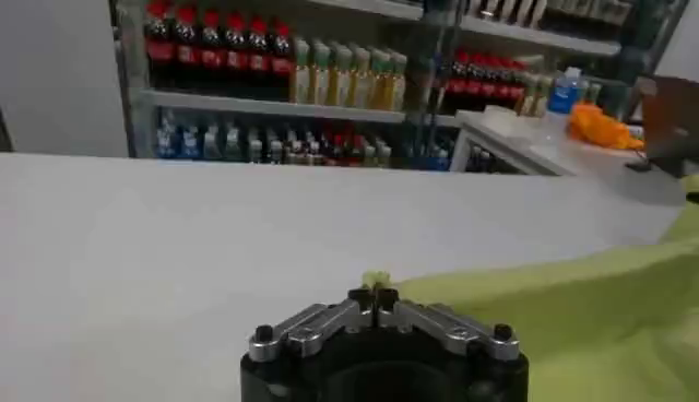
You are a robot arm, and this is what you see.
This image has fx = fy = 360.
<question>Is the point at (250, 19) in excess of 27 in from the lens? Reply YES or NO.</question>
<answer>YES</answer>
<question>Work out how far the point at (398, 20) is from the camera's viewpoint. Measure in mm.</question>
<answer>1406 mm</answer>
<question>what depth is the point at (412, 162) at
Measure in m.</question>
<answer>1.378 m</answer>
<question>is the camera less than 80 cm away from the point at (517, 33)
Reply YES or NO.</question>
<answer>NO</answer>
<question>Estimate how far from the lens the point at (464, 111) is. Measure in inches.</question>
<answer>49.3 in</answer>
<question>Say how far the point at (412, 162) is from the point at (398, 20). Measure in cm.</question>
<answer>56.3 cm</answer>
